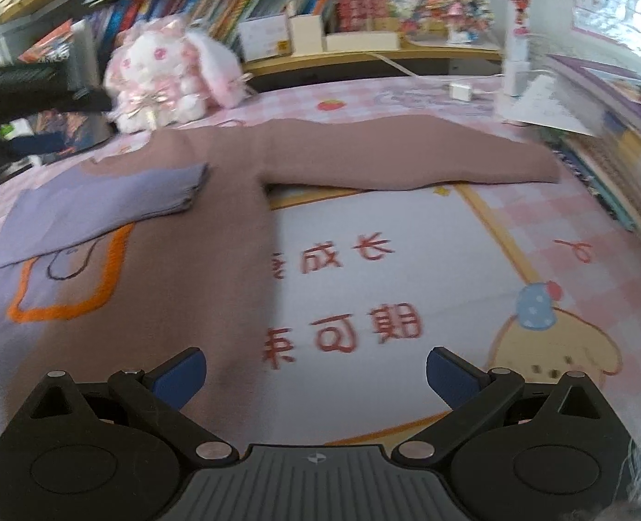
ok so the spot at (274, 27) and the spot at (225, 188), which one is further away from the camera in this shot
That's the spot at (274, 27).
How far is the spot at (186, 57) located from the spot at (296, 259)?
About 35.4 cm, straight-line.
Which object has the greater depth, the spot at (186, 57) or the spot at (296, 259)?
That would be the spot at (186, 57).
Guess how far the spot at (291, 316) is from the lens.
Around 20.1 cm.
